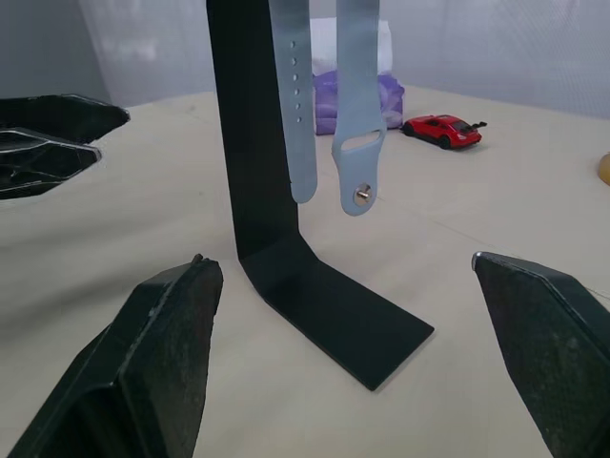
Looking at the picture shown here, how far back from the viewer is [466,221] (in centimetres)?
30.5

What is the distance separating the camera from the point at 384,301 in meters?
0.23

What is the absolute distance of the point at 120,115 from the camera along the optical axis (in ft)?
0.77

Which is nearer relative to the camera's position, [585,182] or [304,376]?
[304,376]

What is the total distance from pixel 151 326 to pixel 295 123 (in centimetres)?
13.6

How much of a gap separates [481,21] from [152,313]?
881 mm

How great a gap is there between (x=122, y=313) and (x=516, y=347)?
81 millimetres

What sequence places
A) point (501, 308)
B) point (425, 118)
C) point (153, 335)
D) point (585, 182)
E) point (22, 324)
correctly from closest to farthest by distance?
point (153, 335)
point (501, 308)
point (22, 324)
point (585, 182)
point (425, 118)

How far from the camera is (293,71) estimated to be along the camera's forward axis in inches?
6.57

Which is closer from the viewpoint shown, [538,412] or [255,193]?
[538,412]

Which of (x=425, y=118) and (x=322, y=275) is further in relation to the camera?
(x=425, y=118)

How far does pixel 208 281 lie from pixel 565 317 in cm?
7.4

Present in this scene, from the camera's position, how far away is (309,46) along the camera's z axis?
16.6cm

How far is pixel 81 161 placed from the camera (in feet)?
0.54

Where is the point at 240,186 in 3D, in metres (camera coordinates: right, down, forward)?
(-0.036, -0.023, 0.224)

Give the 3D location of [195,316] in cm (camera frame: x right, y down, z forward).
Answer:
(-2.2, 1.9, 8.0)

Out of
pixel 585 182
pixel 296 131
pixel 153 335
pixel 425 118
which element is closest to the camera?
pixel 153 335

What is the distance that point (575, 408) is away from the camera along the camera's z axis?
64 millimetres

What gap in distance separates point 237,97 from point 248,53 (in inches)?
0.87

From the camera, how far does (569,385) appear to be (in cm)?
6.5

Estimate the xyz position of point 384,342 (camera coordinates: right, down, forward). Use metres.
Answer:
(0.045, 0.063, 0.201)

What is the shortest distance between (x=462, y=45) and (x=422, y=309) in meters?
0.75

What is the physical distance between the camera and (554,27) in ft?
2.13
